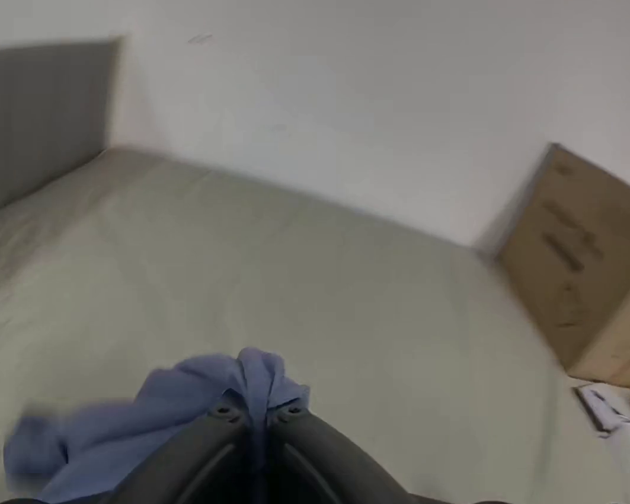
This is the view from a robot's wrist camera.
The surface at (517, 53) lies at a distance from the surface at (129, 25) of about 125 centimetres.
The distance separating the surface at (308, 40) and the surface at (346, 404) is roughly 93 centimetres.
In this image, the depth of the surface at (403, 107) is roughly 97 centimetres.
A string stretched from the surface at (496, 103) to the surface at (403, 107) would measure 33 centimetres.
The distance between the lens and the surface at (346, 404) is 46 centimetres.
